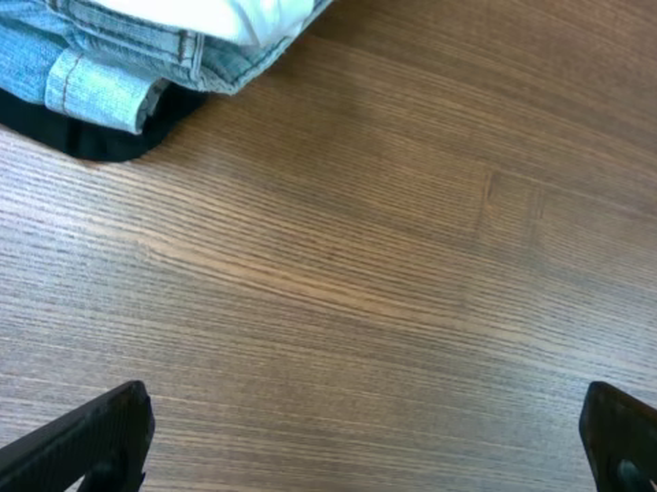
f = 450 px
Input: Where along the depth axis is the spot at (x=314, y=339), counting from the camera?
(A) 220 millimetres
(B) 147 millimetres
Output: (A) 220 millimetres
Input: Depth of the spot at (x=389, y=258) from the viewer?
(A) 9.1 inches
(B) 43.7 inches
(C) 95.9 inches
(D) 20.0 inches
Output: (A) 9.1 inches
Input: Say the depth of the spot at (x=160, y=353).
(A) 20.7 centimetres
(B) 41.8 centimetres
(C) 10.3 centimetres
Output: (A) 20.7 centimetres
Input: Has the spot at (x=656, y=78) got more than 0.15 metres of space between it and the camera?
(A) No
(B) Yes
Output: (B) Yes
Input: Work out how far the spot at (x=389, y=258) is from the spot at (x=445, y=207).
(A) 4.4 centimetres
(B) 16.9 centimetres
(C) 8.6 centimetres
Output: (A) 4.4 centimetres
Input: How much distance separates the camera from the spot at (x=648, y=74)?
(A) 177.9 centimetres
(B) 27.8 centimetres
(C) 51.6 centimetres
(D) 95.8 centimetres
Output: (B) 27.8 centimetres
